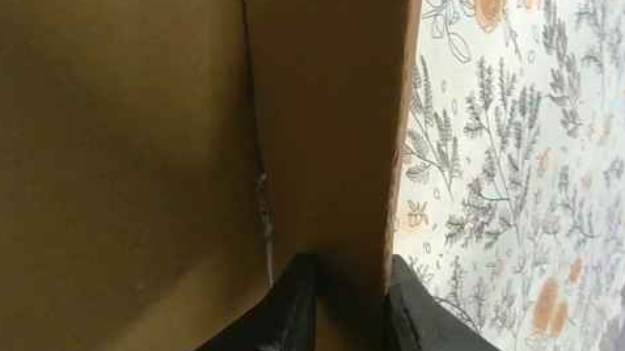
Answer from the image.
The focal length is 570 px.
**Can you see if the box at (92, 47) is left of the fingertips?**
Yes

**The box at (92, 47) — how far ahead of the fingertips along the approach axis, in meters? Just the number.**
0.013

